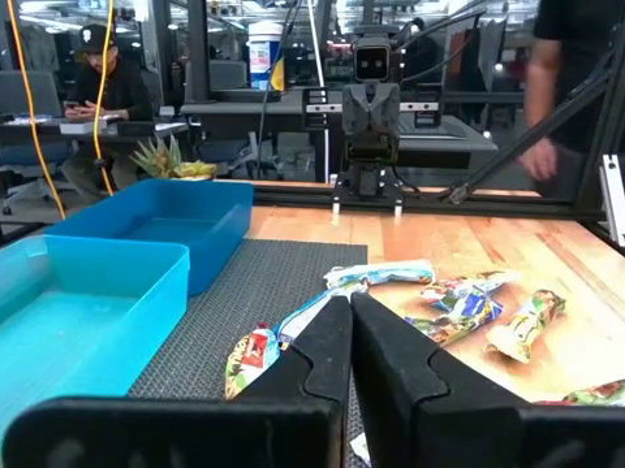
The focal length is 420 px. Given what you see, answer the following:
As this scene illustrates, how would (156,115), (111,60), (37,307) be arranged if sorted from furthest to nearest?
(156,115)
(111,60)
(37,307)

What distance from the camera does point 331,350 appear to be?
0.07 metres

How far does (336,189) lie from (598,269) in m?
0.42

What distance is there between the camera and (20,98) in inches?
119.10

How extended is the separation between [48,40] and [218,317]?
3.90 m

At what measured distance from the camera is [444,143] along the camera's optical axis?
104.9cm

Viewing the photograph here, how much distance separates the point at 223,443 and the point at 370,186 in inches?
28.52

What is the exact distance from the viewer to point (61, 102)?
2.88 m

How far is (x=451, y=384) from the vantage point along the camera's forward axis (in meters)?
0.06

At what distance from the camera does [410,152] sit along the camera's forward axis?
1039 mm

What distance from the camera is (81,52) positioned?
8.266ft

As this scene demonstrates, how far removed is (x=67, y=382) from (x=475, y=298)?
0.36 m

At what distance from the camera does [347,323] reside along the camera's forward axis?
85 millimetres

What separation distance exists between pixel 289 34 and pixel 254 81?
185mm

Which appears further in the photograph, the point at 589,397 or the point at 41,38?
the point at 41,38

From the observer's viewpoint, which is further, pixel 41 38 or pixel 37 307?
pixel 41 38

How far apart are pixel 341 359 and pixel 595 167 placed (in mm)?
785

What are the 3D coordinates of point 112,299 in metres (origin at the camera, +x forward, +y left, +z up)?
(0.448, 0.217, -0.072)

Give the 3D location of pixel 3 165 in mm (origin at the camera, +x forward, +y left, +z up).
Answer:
(3234, 2454, 542)

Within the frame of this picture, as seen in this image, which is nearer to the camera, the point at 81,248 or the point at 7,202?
the point at 81,248

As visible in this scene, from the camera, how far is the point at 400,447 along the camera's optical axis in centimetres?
6.5

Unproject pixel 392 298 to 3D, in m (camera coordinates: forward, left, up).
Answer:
(0.471, -0.088, -0.072)

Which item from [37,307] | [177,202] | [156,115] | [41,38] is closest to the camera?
[37,307]
